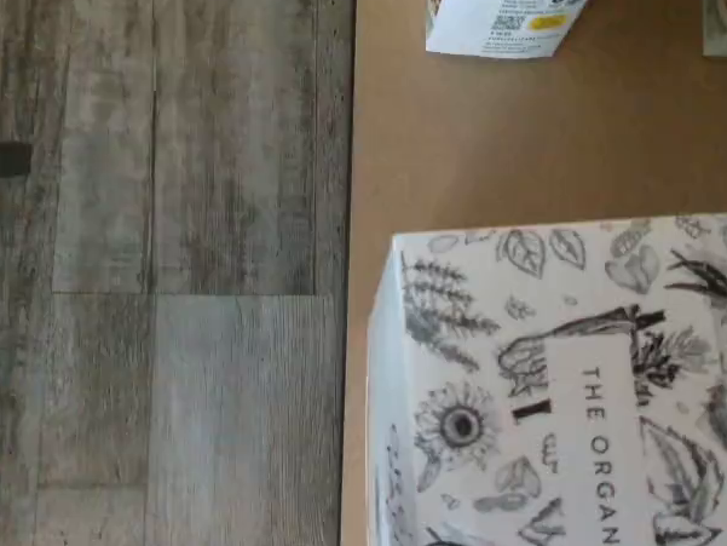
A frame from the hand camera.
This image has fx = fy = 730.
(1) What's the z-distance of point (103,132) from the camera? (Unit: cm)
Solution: That's 39.6 cm.
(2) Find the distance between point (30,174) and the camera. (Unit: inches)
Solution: About 15.4 in from the camera.
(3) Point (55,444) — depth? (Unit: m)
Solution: Approximately 0.368 m.
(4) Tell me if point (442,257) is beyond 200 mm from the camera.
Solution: No.
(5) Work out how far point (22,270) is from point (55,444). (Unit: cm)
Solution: roughly 9.1 cm
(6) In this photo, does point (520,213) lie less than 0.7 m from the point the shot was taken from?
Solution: Yes.
